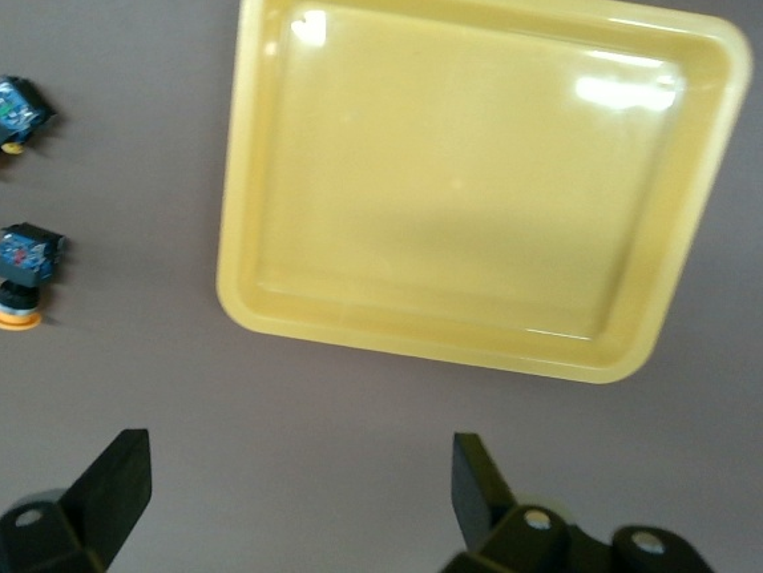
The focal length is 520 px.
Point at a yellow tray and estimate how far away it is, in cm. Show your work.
Position in the image: (475, 161)
Edges: (230, 133), (701, 208)
Size in pixels = √((701 - 230)² + (208 - 133)²) = 477 px
Actual size ≈ 33.3 cm
Distance from the camera = focal length · actual size / size in pixels = 520 · 33.3 / 477 = 36.3 cm
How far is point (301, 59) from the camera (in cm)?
36.5
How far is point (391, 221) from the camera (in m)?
0.395
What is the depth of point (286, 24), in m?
0.356
